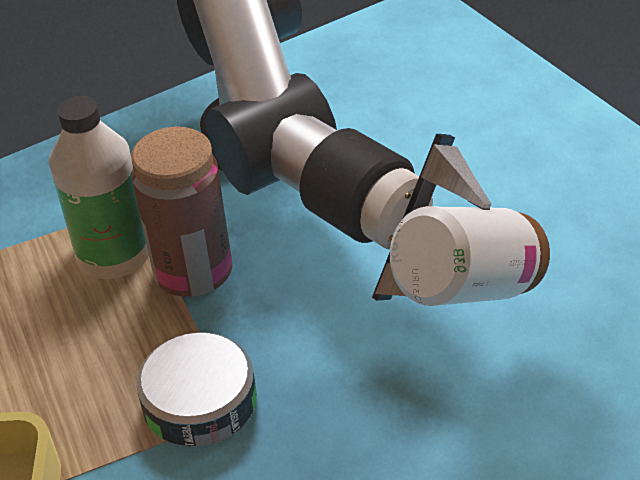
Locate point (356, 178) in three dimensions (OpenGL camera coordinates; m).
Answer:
(0.026, 0.044, -0.835)

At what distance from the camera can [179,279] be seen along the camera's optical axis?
927 mm

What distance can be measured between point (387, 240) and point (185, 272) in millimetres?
176

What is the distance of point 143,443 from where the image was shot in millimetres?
845

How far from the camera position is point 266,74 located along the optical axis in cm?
90.8

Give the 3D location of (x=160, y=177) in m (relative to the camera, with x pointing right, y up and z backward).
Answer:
(-0.117, 0.046, -0.857)

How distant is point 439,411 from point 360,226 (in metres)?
0.147

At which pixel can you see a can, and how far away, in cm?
[197,389], 83.4 cm

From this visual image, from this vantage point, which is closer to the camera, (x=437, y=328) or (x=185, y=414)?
(x=185, y=414)

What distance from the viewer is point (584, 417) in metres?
0.842

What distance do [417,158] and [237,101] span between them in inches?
8.48

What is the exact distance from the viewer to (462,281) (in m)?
0.753

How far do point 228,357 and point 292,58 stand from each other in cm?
42.6

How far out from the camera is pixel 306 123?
0.894m

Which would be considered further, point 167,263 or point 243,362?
point 167,263

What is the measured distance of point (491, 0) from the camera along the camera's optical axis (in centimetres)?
247.6

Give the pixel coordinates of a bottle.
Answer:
(97, 192)

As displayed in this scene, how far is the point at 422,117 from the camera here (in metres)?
1.101

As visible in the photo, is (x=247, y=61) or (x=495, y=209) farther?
(x=247, y=61)
